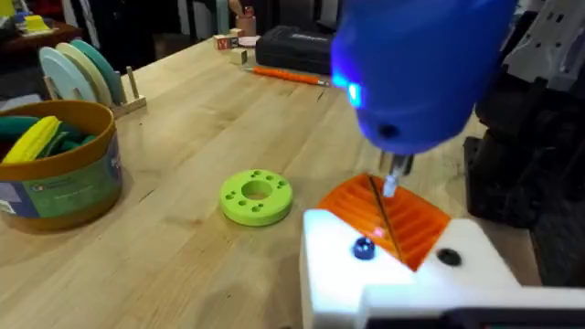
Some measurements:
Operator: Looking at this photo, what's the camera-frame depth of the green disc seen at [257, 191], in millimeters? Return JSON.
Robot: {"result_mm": 425}
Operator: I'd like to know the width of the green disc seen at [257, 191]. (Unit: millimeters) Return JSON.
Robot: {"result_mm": 86}
